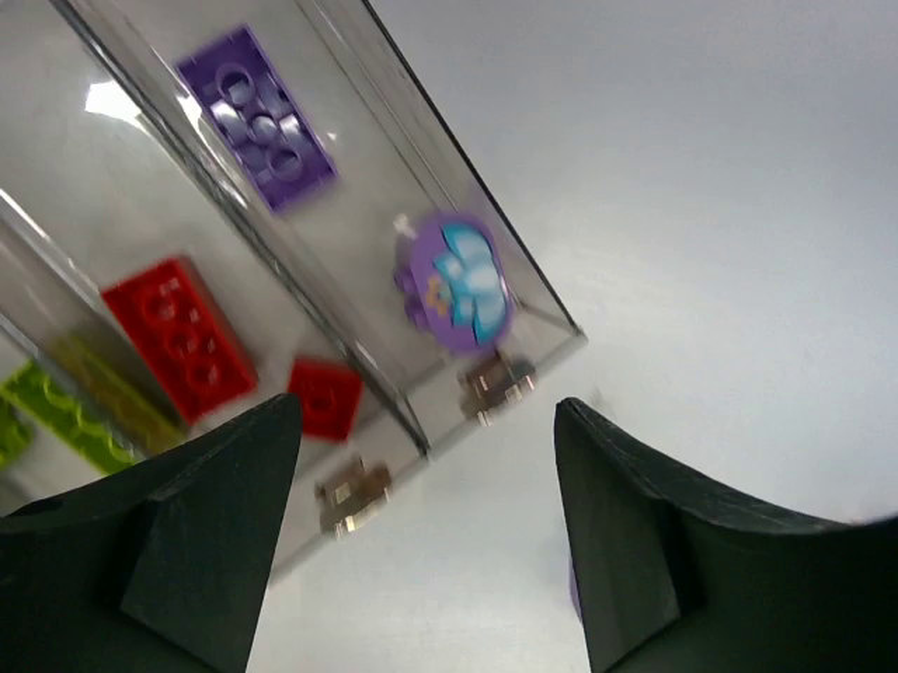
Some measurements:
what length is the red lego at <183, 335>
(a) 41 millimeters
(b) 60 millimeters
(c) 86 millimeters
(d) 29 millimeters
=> (b)
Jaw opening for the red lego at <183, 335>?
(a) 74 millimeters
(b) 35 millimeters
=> (b)
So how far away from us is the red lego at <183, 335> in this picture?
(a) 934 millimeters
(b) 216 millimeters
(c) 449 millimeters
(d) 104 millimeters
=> (b)
